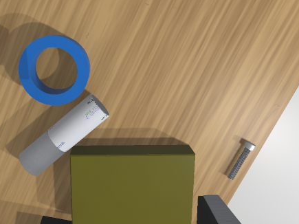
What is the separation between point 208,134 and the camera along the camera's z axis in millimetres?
255

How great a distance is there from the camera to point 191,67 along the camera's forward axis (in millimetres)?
239

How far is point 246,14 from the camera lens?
23.5 centimetres

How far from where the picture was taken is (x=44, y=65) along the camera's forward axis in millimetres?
224

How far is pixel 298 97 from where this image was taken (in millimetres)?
257

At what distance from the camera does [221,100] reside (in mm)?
249

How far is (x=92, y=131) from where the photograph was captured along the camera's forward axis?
242 mm

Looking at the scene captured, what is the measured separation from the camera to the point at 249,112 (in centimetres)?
25.5

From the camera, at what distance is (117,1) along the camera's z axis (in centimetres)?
22.0
